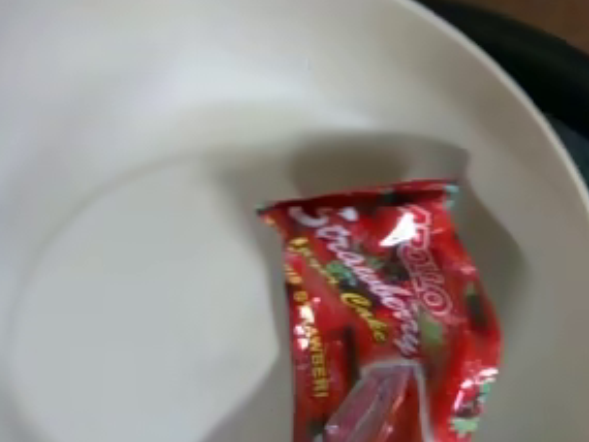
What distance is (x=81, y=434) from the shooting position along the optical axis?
0.20 metres

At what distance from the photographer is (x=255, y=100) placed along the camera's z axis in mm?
190

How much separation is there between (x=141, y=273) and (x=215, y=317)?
24 millimetres

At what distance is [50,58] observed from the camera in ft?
0.57

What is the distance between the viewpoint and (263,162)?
0.20 m

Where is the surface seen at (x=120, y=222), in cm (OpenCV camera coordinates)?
(-4.6, 0.1, 20.0)

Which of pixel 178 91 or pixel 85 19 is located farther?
pixel 178 91

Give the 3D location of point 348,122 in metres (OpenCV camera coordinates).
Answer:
(0.015, -0.027, 0.186)

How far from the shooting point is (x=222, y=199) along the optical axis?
0.20 m

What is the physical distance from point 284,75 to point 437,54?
0.04m

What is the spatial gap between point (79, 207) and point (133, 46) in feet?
0.16

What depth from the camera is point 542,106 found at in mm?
191

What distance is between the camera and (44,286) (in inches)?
7.85

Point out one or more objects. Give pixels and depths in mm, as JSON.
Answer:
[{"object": "large cream bowl", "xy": [19, 195], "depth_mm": 192}, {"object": "red snack wrapper", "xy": [373, 381], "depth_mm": 176}]

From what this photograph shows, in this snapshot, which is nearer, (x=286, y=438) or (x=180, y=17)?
(x=180, y=17)

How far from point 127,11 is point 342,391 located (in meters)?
0.11

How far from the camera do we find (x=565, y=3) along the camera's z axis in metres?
0.20
